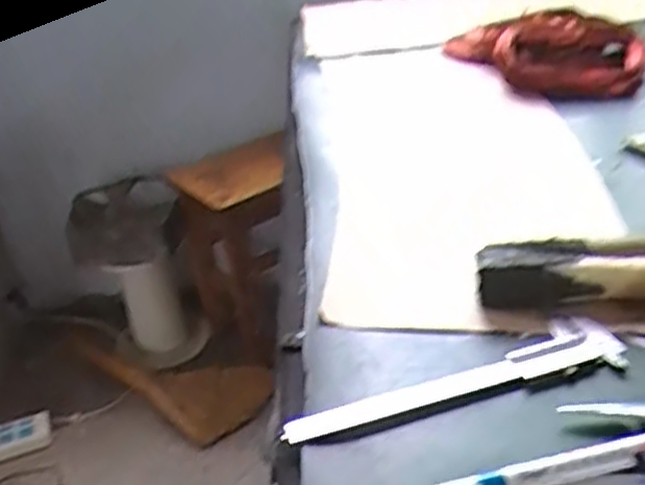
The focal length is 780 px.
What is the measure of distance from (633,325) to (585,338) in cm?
4.6

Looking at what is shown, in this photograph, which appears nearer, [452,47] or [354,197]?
[354,197]

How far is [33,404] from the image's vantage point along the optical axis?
5.709 feet

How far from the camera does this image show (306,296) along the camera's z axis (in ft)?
1.99

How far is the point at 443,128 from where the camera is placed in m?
0.86

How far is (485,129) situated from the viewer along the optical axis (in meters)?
0.86

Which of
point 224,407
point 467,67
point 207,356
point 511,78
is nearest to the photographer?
point 511,78

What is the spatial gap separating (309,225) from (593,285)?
26.3 centimetres

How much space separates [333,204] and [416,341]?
0.21 metres

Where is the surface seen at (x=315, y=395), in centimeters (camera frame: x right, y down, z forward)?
(-0.5, 10.1, 51.1)

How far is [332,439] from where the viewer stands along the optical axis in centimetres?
47.4

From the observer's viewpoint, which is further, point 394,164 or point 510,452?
point 394,164

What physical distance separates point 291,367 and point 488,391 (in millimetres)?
136

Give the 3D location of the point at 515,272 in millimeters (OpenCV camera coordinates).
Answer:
(141, 22, 568)

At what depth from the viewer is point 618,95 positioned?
1.00 meters

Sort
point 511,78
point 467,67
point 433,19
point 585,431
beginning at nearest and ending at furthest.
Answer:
point 585,431, point 511,78, point 467,67, point 433,19

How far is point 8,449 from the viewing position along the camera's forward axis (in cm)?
149.8

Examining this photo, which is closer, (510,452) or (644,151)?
(510,452)

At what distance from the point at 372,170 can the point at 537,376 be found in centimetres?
32.4

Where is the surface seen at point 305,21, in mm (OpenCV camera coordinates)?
(-29, -383, 1352)

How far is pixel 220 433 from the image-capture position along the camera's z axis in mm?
1560

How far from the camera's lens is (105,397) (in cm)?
165.3

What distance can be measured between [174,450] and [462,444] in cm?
113.3
